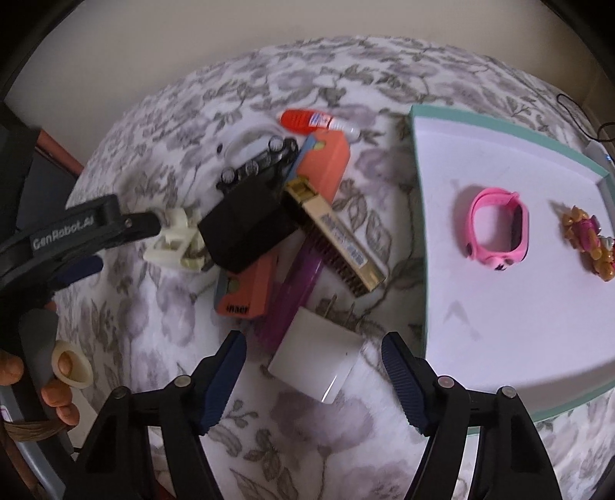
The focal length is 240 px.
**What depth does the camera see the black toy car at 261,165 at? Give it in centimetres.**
16.4 centimetres

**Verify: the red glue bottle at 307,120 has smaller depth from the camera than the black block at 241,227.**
no

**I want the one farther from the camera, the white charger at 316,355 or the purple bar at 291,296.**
the purple bar

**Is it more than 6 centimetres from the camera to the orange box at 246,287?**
yes

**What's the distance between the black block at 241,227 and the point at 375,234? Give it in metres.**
0.088 metres

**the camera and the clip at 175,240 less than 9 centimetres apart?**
no

